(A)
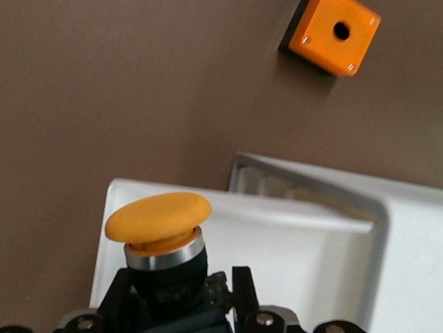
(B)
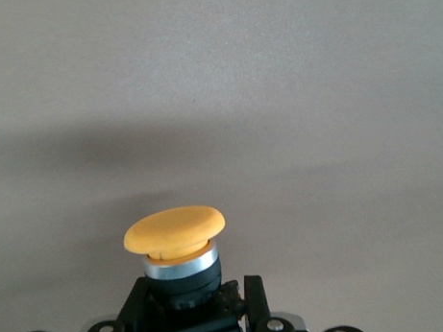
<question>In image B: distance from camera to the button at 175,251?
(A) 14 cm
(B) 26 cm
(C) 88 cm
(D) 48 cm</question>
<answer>A</answer>
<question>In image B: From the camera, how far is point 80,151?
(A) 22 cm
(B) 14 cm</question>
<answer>A</answer>
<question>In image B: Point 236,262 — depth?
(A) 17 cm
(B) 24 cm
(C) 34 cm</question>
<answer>B</answer>
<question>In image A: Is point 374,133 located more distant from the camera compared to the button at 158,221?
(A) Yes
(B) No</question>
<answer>A</answer>
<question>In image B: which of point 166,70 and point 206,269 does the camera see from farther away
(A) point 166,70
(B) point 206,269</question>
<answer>A</answer>
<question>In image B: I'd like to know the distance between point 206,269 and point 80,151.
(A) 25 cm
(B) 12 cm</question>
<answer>B</answer>
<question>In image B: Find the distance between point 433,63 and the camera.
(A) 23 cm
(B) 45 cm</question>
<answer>A</answer>
